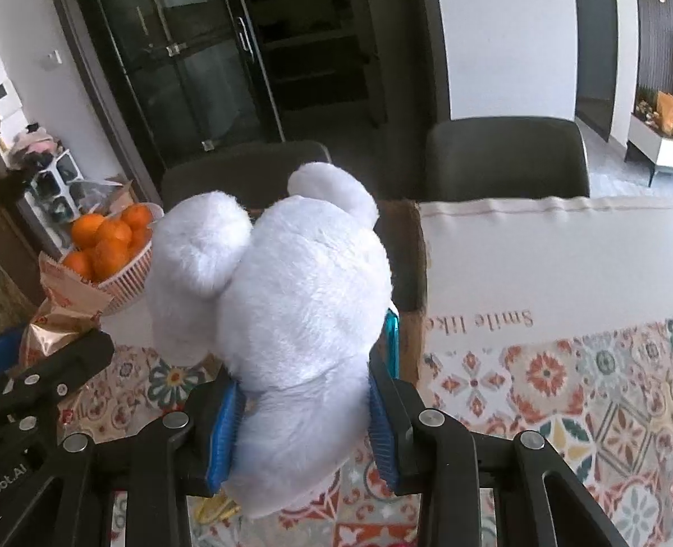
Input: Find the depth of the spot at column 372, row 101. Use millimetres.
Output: Roughly 1472 mm from the viewpoint.
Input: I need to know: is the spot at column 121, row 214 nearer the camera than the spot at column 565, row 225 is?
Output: no
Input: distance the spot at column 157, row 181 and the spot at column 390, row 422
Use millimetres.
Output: The distance is about 1937 mm.
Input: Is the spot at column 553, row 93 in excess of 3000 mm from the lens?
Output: no
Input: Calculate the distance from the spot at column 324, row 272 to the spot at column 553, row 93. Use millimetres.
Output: About 1556 mm.
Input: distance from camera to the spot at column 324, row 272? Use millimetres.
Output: I'd say 98 mm.
